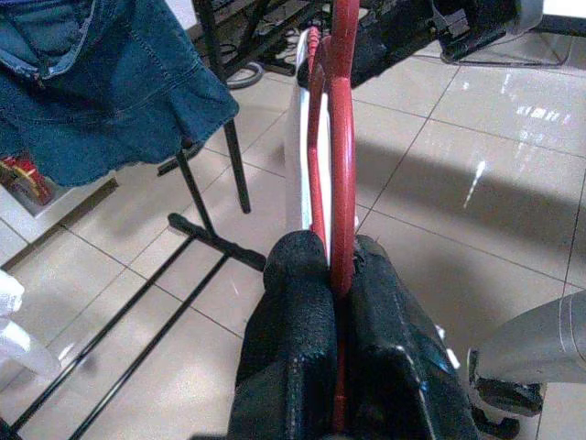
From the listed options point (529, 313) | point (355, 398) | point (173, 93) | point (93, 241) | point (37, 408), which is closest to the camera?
point (355, 398)

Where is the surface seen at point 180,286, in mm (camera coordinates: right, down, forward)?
(-323, 181, 1052)

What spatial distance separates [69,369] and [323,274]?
3.603 feet

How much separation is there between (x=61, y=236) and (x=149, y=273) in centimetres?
37.5

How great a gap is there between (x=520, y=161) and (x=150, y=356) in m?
1.279

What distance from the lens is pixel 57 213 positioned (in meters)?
1.165

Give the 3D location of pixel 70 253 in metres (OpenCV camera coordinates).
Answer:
(-0.709, 0.098, 1.169)

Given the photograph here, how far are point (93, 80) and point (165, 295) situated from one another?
2.026 feet

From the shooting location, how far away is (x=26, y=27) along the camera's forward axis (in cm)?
55.9

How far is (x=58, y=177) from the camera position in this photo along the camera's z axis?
685mm

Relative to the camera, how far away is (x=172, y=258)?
1115mm

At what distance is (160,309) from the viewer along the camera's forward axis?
1.015 m

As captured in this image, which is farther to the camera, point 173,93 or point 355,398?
point 173,93

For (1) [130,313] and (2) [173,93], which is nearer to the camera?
(2) [173,93]

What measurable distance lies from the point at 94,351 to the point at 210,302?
31.4cm

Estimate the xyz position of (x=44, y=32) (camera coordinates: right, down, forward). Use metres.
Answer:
(-0.385, -0.291, 0.569)

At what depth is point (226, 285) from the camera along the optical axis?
103.8cm

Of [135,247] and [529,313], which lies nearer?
[529,313]

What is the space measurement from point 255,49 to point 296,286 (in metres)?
0.950

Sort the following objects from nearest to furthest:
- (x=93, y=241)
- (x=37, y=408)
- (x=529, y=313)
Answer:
(x=529, y=313), (x=37, y=408), (x=93, y=241)

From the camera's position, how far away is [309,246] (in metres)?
0.082

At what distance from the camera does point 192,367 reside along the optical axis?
903 mm

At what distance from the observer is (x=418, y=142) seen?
134.6 cm
